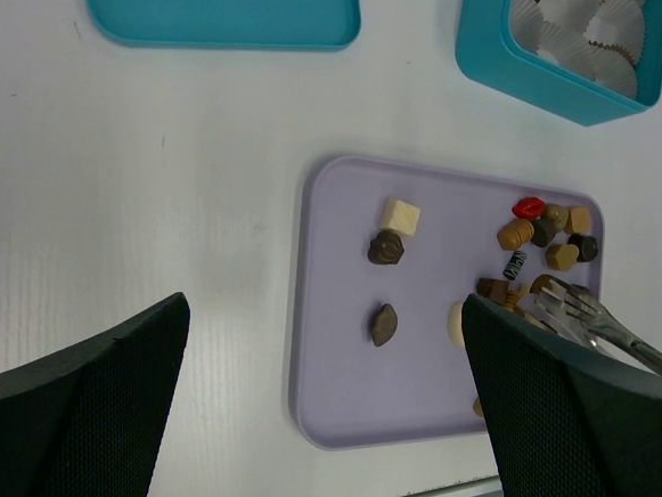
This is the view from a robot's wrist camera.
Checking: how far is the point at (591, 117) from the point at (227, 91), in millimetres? roughly 336 mm
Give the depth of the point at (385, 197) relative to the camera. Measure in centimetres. Somewhere near 35.2 cm.
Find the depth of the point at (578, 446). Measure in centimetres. Close to 8.1 cm.
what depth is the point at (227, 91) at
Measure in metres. About 0.308 m.
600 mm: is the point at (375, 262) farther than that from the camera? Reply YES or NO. NO
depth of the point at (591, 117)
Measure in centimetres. 41.7 cm or so.
